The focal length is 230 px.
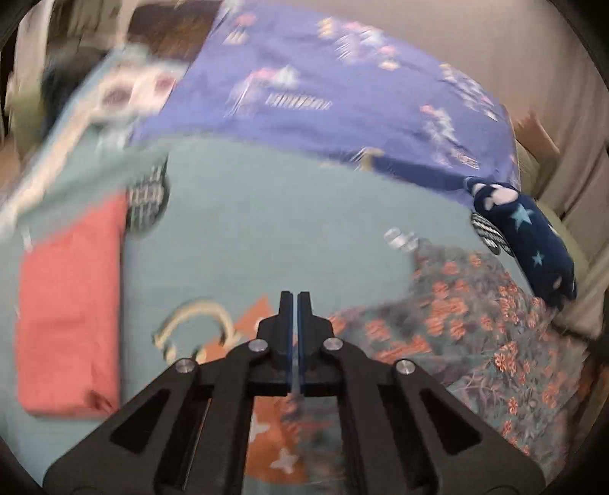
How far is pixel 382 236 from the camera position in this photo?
0.725ft

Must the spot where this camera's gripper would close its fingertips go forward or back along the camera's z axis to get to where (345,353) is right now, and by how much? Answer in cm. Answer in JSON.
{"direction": "back", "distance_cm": 5.8}

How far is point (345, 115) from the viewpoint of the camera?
21.07 inches

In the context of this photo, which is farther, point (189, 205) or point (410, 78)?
point (410, 78)

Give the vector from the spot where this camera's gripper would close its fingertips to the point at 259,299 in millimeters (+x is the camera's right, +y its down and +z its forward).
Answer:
(-27, 12, 47)

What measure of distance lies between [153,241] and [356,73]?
0.794 meters

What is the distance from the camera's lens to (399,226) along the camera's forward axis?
0.769 ft

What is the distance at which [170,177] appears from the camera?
283 mm

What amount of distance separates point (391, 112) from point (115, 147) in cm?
73.0

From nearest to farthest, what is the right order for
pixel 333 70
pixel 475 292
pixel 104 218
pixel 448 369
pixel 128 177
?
pixel 448 369 → pixel 475 292 → pixel 104 218 → pixel 128 177 → pixel 333 70

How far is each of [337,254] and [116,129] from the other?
57.8 centimetres

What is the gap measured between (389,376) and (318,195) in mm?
219

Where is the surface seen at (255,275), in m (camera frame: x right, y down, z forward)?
(-0.032, 0.030, 0.193)

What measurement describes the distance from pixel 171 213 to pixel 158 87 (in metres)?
0.576

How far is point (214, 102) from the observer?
507mm

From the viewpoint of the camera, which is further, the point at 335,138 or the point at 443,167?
the point at 443,167

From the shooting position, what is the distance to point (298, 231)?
8.84 inches

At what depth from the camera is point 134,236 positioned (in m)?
0.232

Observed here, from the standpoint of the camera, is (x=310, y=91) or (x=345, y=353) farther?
(x=310, y=91)

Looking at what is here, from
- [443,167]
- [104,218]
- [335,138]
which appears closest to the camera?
[104,218]

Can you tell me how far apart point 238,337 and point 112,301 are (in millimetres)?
128

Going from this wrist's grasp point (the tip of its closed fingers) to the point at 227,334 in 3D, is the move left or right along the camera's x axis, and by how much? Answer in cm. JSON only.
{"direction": "left", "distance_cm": 4.9}

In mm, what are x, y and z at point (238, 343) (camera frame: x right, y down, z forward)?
(-40, 73, 152)

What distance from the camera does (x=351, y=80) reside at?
24.51 inches

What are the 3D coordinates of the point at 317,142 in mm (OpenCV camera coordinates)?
(48, -206, 461)

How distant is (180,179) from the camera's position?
0.918 feet

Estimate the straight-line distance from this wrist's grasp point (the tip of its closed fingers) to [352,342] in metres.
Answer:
0.046
